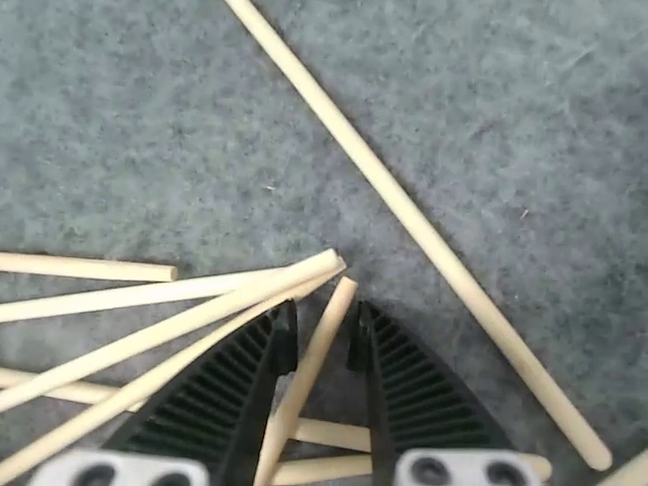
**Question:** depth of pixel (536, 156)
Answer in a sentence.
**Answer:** Looking through the camera, pixel (536, 156) is about 0.147 metres away.

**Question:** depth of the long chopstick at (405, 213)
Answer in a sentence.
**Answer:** Looking through the camera, the long chopstick at (405, 213) is about 0.143 metres away.

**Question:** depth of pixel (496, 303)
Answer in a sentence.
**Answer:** Looking through the camera, pixel (496, 303) is about 0.144 metres away.

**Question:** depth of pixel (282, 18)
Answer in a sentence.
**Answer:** Looking through the camera, pixel (282, 18) is about 0.165 metres away.

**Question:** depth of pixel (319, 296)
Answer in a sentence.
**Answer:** Looking through the camera, pixel (319, 296) is about 0.150 metres away.

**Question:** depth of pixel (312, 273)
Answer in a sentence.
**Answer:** Looking through the camera, pixel (312, 273) is about 0.143 metres away.

